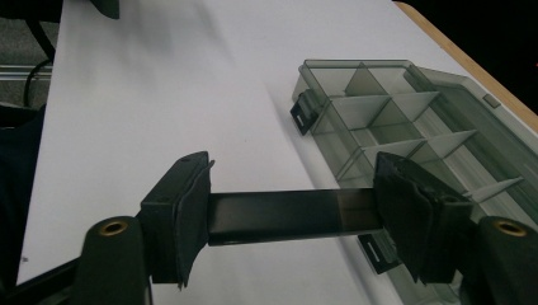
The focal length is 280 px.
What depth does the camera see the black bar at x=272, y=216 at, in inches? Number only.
3.3
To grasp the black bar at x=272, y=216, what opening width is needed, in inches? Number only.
0.6
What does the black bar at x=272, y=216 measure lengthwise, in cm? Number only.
5.2
